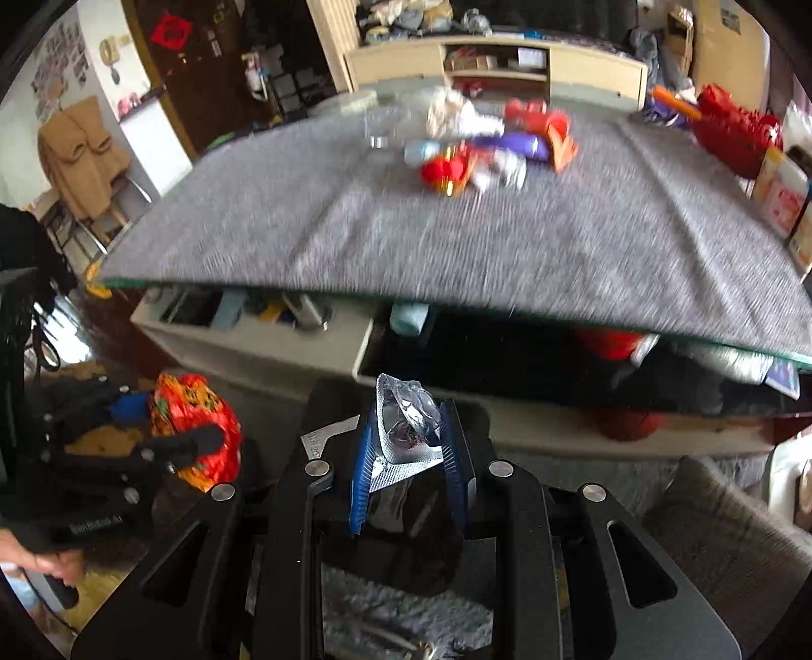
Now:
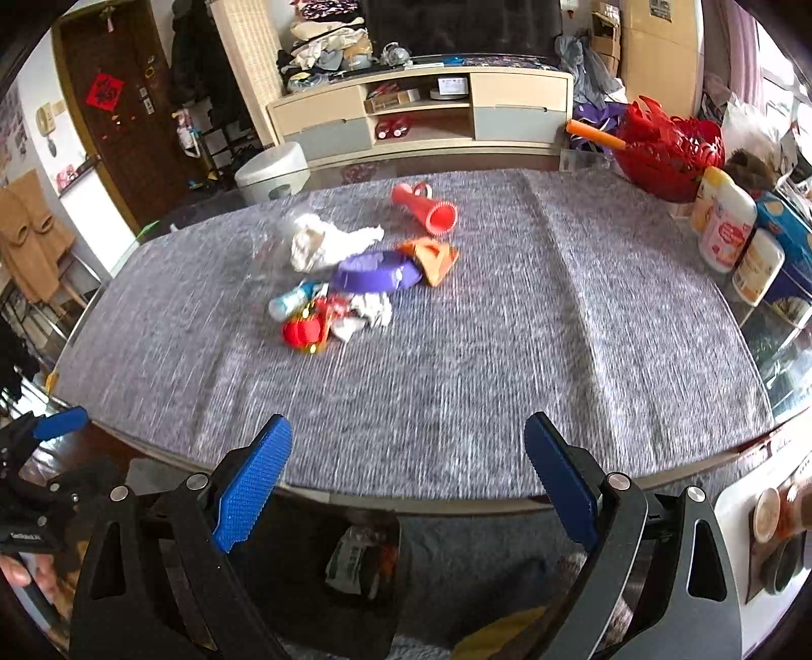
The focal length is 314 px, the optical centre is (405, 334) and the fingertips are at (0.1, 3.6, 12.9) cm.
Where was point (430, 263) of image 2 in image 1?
[557, 147]
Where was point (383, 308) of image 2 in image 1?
[519, 170]
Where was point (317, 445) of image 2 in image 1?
[460, 262]
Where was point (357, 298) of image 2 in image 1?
[499, 152]
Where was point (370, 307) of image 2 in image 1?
[509, 164]
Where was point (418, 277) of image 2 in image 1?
[546, 156]
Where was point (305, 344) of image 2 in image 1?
[447, 181]
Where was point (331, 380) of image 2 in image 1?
[470, 215]
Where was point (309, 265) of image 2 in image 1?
[441, 133]
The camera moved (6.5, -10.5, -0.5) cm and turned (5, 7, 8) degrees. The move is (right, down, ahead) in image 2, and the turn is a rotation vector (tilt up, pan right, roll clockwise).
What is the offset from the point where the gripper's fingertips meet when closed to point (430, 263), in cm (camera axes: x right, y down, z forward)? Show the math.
Same point in image 1: (557, 147)
Lens distortion: too large to triangulate
Estimated depth ≈ 25.2 cm
Right of the camera = (x − centre x) × depth ÷ focal length = (430 − 405) × 25.2 ÷ 314 = 2.0 cm
Down from the camera = (y − centre y) × depth ÷ focal length = (263 − 334) × 25.2 ÷ 314 = -5.7 cm
Offset = (right, down, depth) − fingertips = (2.0, -5.7, 25.2) − (0.1, 3.6, 12.9) = (1.9, -9.3, 12.3) cm
Between the fingers? no
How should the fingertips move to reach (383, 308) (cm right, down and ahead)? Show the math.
Same point in image 1: (519, 170)
Lens distortion: too large to triangulate
Estimated depth ≈ 24.5 cm
Right of the camera = (x − centre x) × depth ÷ focal length = (383 − 405) × 24.5 ÷ 314 = -1.7 cm
Down from the camera = (y − centre y) × depth ÷ focal length = (308 − 334) × 24.5 ÷ 314 = -2.0 cm
Offset = (right, down, depth) − fingertips = (-1.7, -2.0, 24.5) − (0.1, 3.6, 12.9) = (-1.8, -5.6, 11.6) cm
Between the fingers? no
